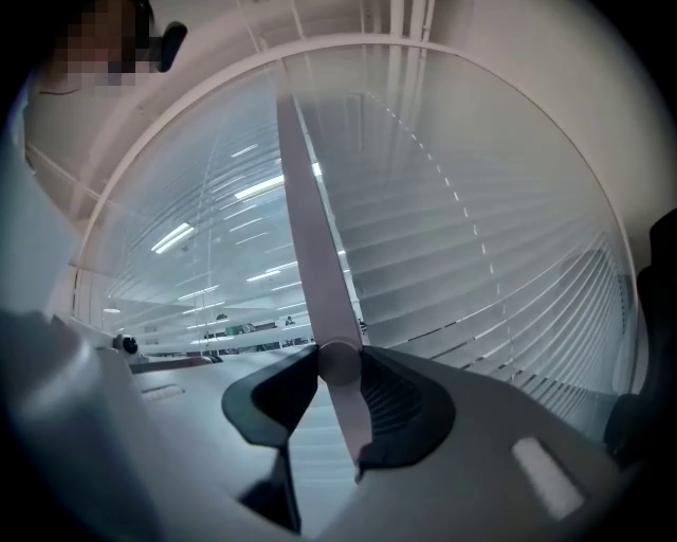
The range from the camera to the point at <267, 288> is 16.8 centimeters.
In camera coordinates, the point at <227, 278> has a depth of 17.4 centimeters.
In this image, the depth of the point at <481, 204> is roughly 14.8 centimeters.
